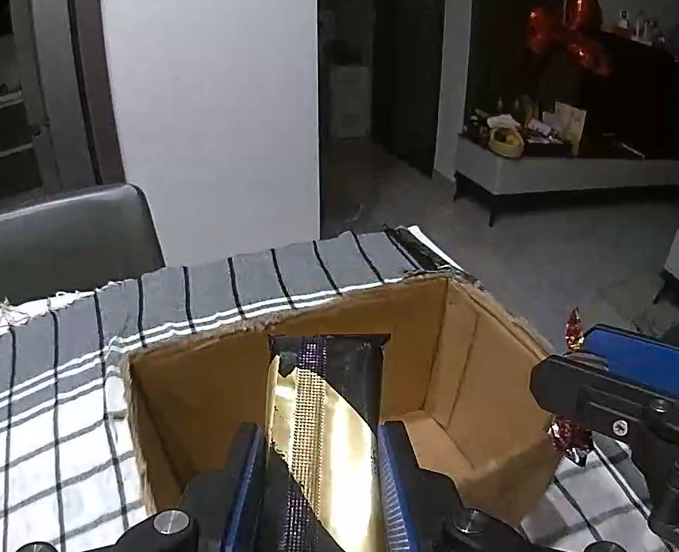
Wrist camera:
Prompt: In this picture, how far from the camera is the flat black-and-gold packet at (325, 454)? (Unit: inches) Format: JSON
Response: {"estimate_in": 4.4}

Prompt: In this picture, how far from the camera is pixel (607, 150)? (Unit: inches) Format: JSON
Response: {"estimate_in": 98.5}

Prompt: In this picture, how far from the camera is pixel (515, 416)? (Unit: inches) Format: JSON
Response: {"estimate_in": 11.5}

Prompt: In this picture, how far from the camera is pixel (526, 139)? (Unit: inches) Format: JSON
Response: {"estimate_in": 86.5}

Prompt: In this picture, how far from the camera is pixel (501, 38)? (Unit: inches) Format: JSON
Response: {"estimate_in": 86.1}

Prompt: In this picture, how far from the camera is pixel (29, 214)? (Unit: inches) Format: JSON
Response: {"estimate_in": 22.5}

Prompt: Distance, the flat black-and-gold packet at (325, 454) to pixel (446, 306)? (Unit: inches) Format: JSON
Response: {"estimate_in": 9.6}

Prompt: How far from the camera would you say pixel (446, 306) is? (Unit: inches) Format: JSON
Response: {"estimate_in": 13.4}

